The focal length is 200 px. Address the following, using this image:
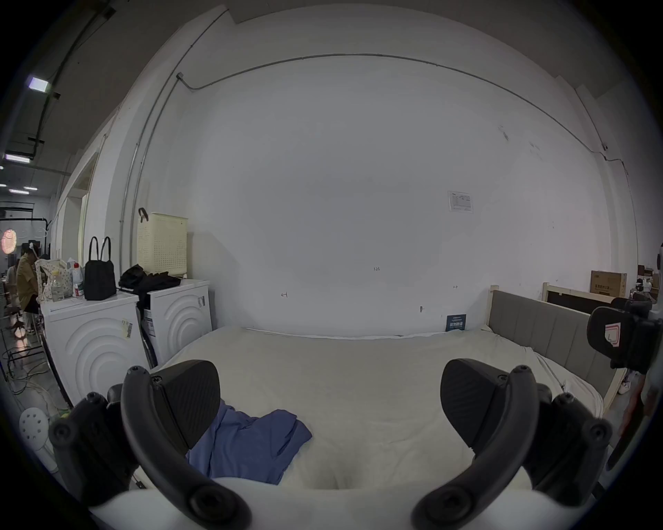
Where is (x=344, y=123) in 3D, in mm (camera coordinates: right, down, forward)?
(102, -1110, 1269)

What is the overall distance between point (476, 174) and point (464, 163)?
0.432 ft

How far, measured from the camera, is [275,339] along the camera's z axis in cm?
114.8

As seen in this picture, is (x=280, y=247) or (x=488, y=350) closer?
(x=488, y=350)

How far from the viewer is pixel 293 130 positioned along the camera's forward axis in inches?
51.55

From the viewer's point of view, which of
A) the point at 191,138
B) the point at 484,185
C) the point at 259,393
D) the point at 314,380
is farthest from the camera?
the point at 191,138

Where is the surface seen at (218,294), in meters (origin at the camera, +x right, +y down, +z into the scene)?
(-0.924, 0.232, 1.420)

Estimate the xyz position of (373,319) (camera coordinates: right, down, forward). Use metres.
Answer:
(0.292, 0.375, 1.309)

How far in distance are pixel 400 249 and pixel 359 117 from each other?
1096mm

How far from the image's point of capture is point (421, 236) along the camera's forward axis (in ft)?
4.13

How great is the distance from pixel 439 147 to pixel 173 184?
2.45 metres

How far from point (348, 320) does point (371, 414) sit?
31.56 inches

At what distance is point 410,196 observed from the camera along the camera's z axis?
1254 millimetres

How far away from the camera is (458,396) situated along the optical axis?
60 mm

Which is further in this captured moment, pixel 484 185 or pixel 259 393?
pixel 484 185

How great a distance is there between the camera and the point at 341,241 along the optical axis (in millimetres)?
1312

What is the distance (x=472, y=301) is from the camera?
4.054 feet

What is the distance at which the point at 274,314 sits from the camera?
4.516ft

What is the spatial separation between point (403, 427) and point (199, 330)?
4.445 feet

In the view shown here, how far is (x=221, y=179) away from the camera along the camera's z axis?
1381 millimetres

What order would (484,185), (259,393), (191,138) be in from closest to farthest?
(259,393) → (484,185) → (191,138)

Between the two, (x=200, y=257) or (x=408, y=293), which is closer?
(x=408, y=293)

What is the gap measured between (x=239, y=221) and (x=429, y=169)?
148.8 cm
